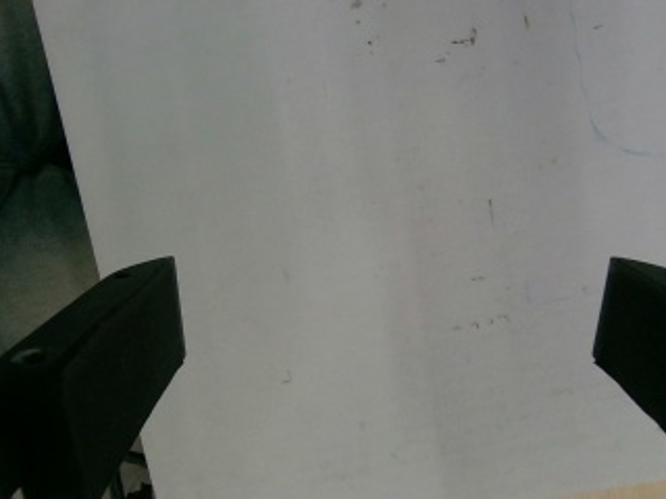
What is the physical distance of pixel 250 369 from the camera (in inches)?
10.96

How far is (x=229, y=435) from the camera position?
283 mm

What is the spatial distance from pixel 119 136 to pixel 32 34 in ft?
0.760

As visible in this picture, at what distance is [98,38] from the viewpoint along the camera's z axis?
266 millimetres

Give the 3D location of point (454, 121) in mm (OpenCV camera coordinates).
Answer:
(70, -73, 256)

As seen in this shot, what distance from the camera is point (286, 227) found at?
269mm

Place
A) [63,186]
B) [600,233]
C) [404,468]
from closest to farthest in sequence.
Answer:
[600,233], [404,468], [63,186]

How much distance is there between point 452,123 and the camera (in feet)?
0.840

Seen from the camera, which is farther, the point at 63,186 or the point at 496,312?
the point at 63,186

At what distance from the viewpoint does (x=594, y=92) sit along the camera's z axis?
9.79 inches

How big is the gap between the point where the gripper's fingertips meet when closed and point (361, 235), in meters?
0.154

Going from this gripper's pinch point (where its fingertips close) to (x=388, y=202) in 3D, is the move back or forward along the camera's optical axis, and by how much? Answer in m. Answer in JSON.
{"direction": "forward", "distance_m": 0.151}

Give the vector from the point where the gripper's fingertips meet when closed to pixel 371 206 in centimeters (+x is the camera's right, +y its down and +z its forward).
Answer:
(1.0, -3.1, 15.2)

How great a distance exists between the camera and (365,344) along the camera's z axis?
0.892 feet

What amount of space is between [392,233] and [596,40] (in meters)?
0.156

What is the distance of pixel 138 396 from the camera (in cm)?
7.8

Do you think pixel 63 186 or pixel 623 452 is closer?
pixel 623 452

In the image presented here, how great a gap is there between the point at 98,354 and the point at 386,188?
21.2 cm

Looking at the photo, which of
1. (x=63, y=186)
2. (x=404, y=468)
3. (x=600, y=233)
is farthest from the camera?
(x=63, y=186)

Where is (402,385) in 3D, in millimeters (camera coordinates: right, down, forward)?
(42, 82, 273)

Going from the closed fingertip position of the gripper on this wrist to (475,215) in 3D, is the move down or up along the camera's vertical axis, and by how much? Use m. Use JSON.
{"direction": "up", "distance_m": 0.026}

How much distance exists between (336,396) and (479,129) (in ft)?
0.587

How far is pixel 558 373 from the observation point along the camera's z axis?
265 millimetres

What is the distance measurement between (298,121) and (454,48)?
9.7cm

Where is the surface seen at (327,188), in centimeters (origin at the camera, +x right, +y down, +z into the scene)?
(-0.3, -3.6, 26.5)

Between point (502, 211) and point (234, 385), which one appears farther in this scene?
point (234, 385)

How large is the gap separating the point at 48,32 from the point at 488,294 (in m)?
0.301
